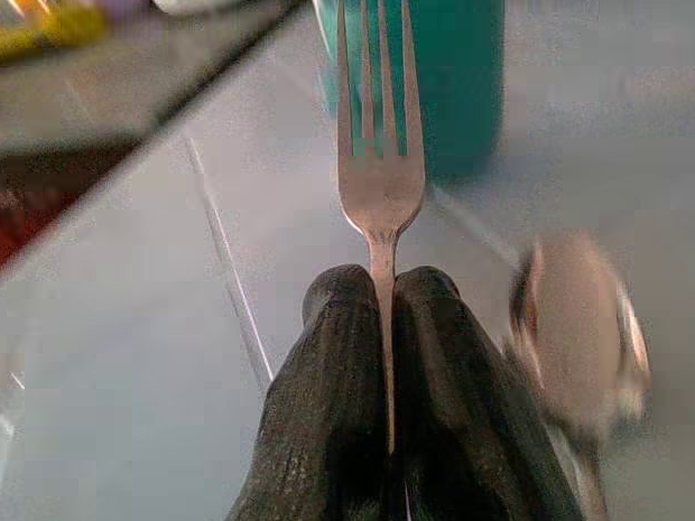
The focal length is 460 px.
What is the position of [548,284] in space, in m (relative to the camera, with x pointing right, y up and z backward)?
(0.064, -0.007, -0.146)

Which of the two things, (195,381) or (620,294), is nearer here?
(620,294)

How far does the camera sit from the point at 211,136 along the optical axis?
1.083ft

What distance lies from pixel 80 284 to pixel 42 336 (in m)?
0.033

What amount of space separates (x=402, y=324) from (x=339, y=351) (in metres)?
0.016

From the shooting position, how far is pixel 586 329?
123 millimetres

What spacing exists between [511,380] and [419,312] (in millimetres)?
19

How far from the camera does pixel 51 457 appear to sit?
0.153m

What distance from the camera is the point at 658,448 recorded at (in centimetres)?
11.0

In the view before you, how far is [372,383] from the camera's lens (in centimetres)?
6.4

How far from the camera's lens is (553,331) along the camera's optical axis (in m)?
0.129

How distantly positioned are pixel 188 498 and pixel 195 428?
0.87 inches

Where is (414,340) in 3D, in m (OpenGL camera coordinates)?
(0.011, -0.013, -0.073)

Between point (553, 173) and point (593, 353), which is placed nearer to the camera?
point (593, 353)

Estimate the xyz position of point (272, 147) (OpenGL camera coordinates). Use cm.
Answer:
(-4.8, 7.2, -29.0)

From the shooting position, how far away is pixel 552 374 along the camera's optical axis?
0.404ft

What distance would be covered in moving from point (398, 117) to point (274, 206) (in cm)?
12.2

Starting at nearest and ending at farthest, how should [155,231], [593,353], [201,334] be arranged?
[593,353] < [201,334] < [155,231]

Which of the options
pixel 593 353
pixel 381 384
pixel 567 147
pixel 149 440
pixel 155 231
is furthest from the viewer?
pixel 155 231

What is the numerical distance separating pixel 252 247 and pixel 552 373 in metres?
0.140

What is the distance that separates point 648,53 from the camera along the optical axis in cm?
26.6

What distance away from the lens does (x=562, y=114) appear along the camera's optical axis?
0.778 feet

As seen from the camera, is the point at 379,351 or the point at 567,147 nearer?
the point at 379,351
